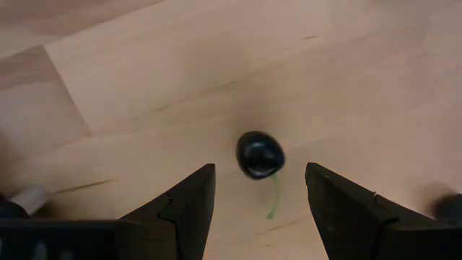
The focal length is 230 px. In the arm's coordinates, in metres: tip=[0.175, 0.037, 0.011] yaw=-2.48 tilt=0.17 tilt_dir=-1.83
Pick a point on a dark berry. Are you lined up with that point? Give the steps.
Dark berry: at (260, 153)
Where the gripper would land: (251, 167)
Gap right in the picture: about 0.004 m
Gap up in the picture: about 0.007 m
Picture right, in the arm's axes = (cos(yaw), sin(yaw)) = (cos(-2.48), sin(-2.48)) = (-0.789, -0.614)
Picture up, in the arm's axes = (-sin(yaw), cos(yaw)) = (0.614, -0.789)
Move = gap right * picture right + gap up * picture up = 0.004 * (-0.789, -0.614) + 0.007 * (0.614, -0.789) = (0.001, -0.008) m
New position = tip + move = (0.175, 0.037) + (0.001, -0.008) = (0.176, 0.029) m
Distance to move = sqrt(0.001^2 + (-0.008)^2) = 0.008 m
Lined up (within 0.02 m)? 0.008 < 0.02, so yes
